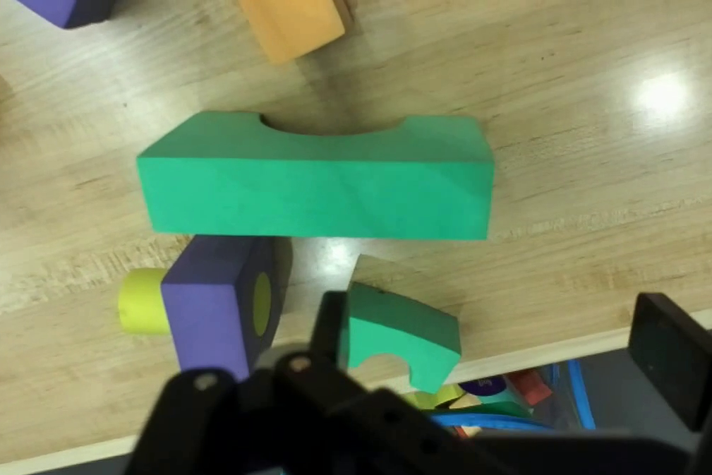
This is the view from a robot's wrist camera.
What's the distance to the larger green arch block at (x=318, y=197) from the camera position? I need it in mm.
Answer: 226 millimeters
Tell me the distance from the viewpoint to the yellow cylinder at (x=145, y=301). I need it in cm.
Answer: 28.3 centimeters
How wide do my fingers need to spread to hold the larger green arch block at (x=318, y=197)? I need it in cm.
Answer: 4.8 centimeters
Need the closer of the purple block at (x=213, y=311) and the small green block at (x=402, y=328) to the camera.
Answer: The purple block
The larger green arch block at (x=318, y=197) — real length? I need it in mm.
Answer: 152 millimeters
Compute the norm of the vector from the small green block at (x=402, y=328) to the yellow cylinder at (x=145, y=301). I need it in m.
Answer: 0.149 meters
